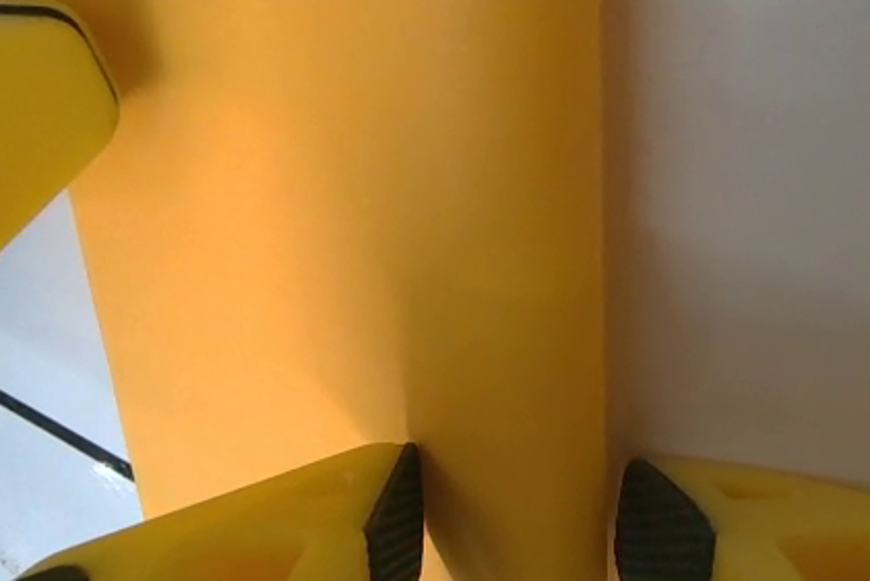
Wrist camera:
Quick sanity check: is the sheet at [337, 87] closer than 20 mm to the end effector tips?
no
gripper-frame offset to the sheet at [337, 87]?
left: 21 mm, up: 43 mm, forward: 11 mm
